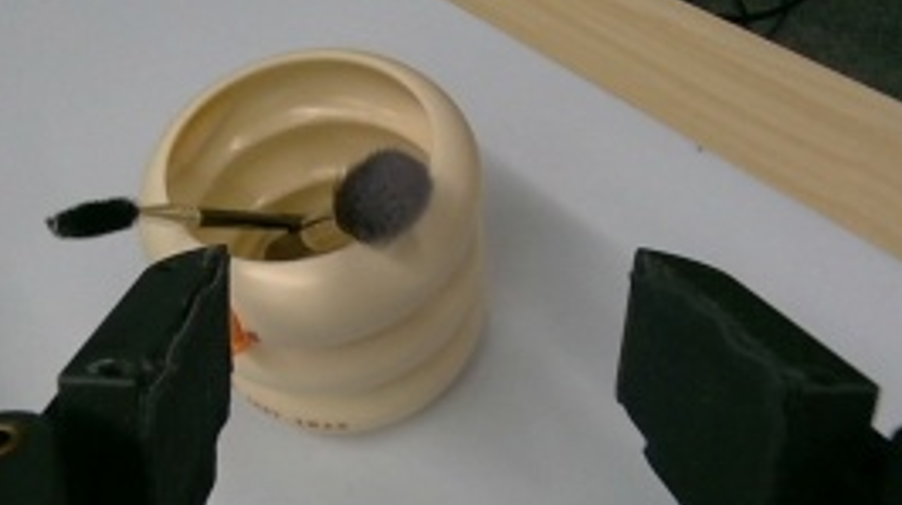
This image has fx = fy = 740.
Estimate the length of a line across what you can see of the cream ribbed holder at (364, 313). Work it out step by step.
Physical size ≈ 12.4 cm
Edges: (311, 52), (311, 428)
Size in pixels = 428 − 52 = 376 px
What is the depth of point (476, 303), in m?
0.250
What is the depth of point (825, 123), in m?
0.342
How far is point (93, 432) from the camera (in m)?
0.068
